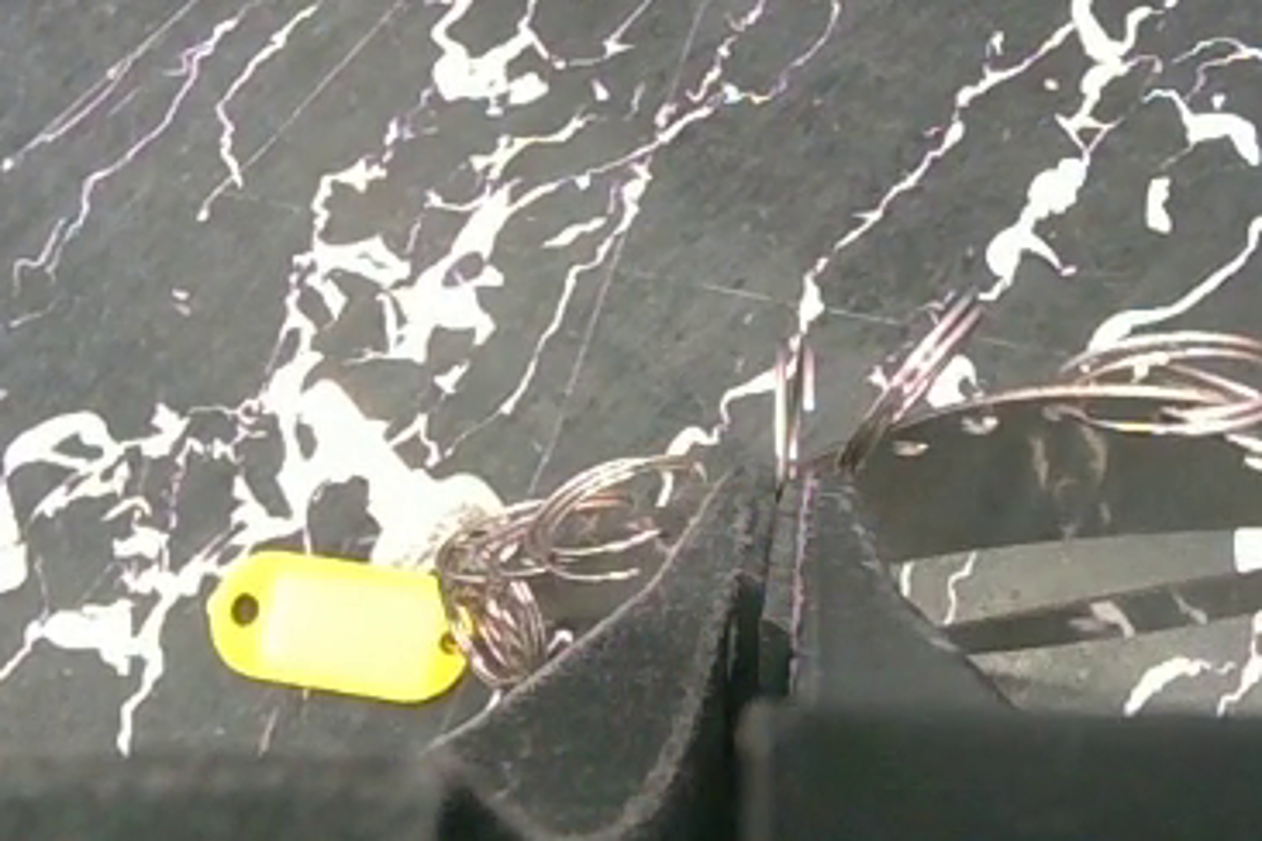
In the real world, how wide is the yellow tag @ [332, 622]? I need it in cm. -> 2.2 cm
